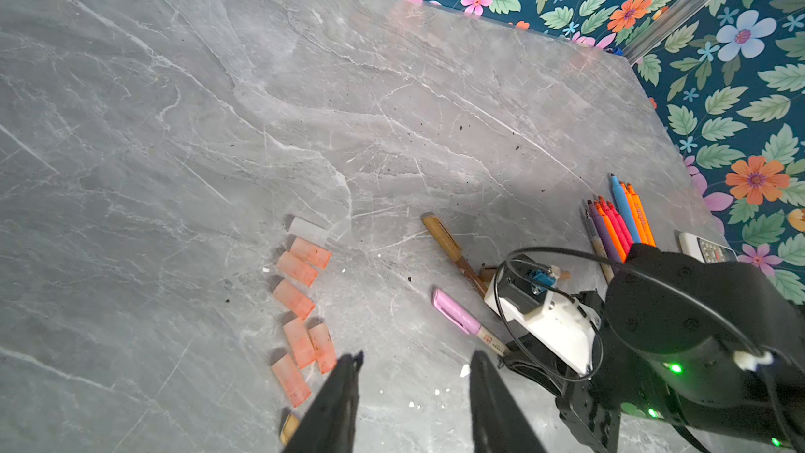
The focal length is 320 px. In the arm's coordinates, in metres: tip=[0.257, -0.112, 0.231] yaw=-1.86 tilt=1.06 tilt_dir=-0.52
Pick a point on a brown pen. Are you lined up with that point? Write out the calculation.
Brown pen: pixel (439, 232)
Where the gripper would land if it went straight down: (311, 392)
Error right in the image: about 0.114 m
Error up in the image: about 0.145 m
Image right, in the arm's axes = (cos(yaw), sin(yaw)) = (cos(-1.86), sin(-1.86)) = (-0.285, -0.958)
Image up, in the arm's axes = (-sin(yaw), cos(yaw)) = (0.958, -0.285)
Move = error right * image right + error up * image up = 0.114 * (-0.285, -0.958) + 0.145 * (0.958, -0.285) = (0.106, -0.151) m
Target = tip + move = (0.257, -0.112) + (0.106, -0.151) = (0.363, -0.263) m
Length of the move = sqrt(0.106^2 + (-0.151)^2) = 0.184 m
Lined up (within 0.02 m)? 0.184 >= 0.02, so no
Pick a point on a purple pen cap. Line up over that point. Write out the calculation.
Purple pen cap: pixel (452, 310)
Where the gripper would land if it went straight down: (311, 392)
Error right in the image: about 0.131 m
Error up in the image: about 0.069 m
Image right, in the arm's axes = (cos(yaw), sin(yaw)) = (cos(-1.86), sin(-1.86)) = (-0.285, -0.958)
Image up, in the arm's axes = (-sin(yaw), cos(yaw)) = (0.958, -0.285)
Move = error right * image right + error up * image up = 0.131 * (-0.285, -0.958) + 0.069 * (0.958, -0.285) = (0.029, -0.145) m
Target = tip + move = (0.257, -0.112) + (0.029, -0.145) = (0.286, -0.257) m
Length of the move = sqrt(0.029^2 + (-0.145)^2) = 0.148 m
Already lined up (within 0.02 m)? 0.148 >= 0.02, so no
